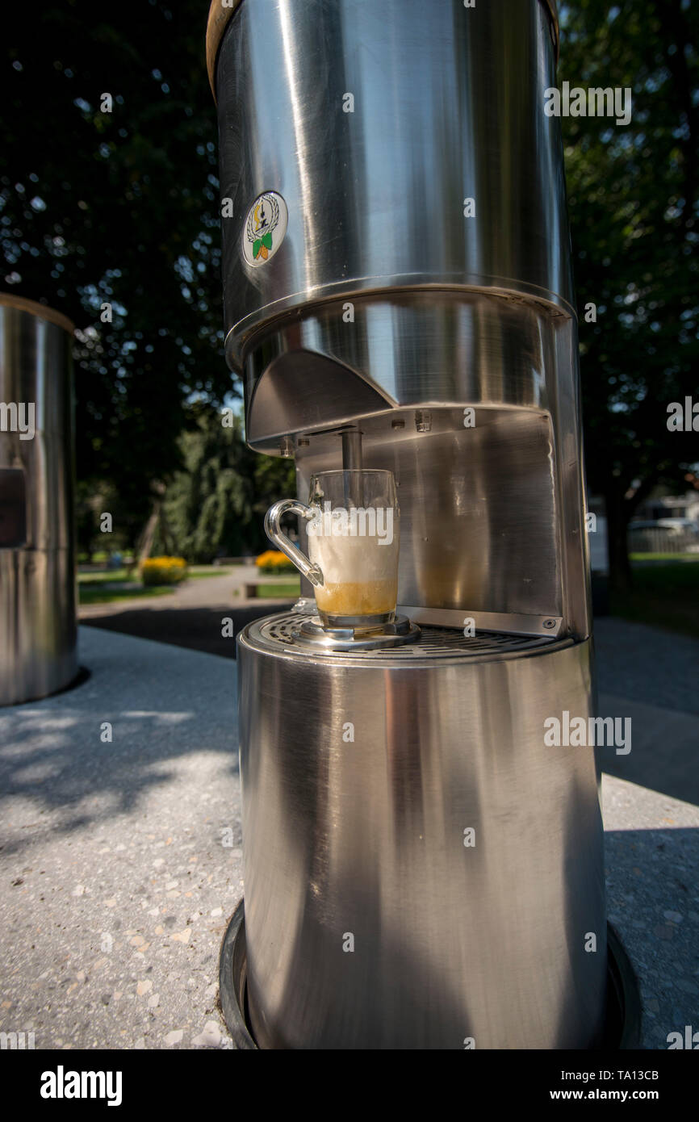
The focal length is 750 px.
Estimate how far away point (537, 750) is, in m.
0.608
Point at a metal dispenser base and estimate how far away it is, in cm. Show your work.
Pixel: (419, 842)
Edge pixels: (378, 650), (462, 1040)
Size in the image = sqrt((462 - 378)**2 + (1040 - 650)**2) = 399 px
Actual size ~ 32.6 cm
Distance = focal length * actual size / size in the image = 750 * 32.6 / 399 = 61.3 cm
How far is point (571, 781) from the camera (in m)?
0.624
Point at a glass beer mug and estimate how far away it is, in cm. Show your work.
Pixel: (347, 546)
Edge pixels: (333, 471), (362, 626)
Size in the image = sqrt((362 - 333)**2 + (626 - 471)**2) = 158 px
Actual size ~ 13.8 cm
Distance = focal length * actual size / size in the image = 750 * 13.8 / 158 = 65.5 cm
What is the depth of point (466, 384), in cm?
60.3
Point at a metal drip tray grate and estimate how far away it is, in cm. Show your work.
Pixel: (412, 652)
Edge pixels: (246, 632), (569, 641)
Size in the image = sqrt((569 - 246)**2 + (641 - 632)**2) = 323 px
Actual size ~ 28.6 cm
Distance = focal length * actual size / size in the image = 750 * 28.6 / 323 = 66.4 cm
